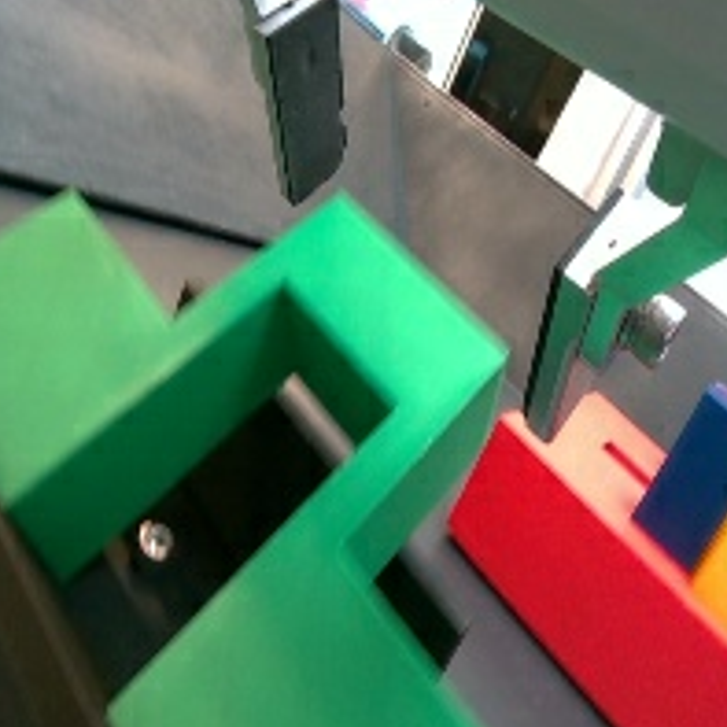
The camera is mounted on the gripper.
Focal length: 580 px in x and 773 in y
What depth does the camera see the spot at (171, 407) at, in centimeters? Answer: 14.0 cm
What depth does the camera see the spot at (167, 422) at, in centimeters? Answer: 14.1 cm
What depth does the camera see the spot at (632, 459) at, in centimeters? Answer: 34.9 cm
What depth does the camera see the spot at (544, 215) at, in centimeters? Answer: 56.6 cm
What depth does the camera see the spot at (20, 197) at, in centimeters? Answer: 28.4 cm
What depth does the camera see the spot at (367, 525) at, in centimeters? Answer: 12.1 cm
